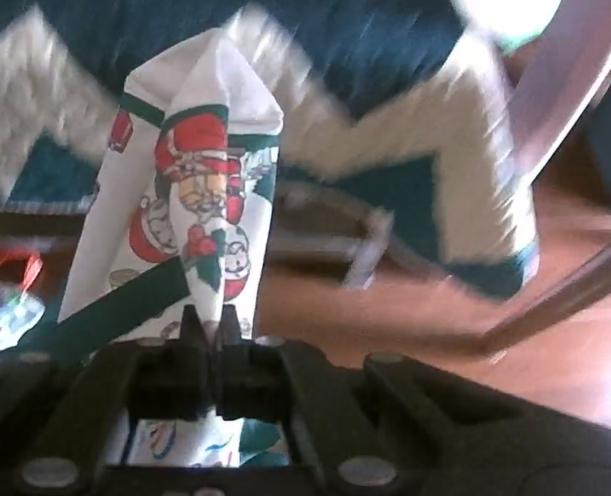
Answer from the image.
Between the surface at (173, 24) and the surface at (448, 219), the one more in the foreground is the surface at (173, 24).
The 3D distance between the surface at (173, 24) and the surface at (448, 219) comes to 262 mm.
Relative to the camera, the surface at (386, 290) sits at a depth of 663 mm.
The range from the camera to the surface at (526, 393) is 627 mm.
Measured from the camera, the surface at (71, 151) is 362 mm away.
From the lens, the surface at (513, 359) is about 644 mm away.
